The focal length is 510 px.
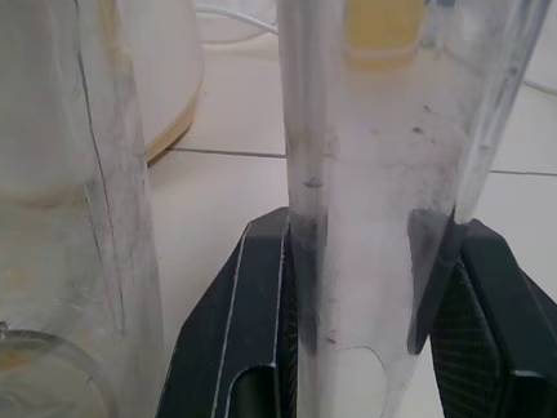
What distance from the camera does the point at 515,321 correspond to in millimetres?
64

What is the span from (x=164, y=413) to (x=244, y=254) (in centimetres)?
2.4

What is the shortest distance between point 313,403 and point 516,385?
0.152 ft

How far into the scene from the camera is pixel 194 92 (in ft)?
0.921

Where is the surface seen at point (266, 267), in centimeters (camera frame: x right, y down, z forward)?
(-0.2, 0.8, 7.0)

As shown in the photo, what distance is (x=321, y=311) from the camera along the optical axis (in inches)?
3.04

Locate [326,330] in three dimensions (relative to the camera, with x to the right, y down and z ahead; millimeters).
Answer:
(8, 19, 80)

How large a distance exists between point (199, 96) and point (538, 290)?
247 mm

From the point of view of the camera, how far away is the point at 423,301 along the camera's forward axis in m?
0.076

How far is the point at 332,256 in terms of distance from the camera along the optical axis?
70mm

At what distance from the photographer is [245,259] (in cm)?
7.2

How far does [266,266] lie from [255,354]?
13 millimetres

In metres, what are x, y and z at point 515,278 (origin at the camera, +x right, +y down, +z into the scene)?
(0.032, 0.009, 0.068)

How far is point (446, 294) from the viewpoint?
7.4 cm

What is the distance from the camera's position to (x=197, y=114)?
0.911 ft

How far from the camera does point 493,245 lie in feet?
0.239
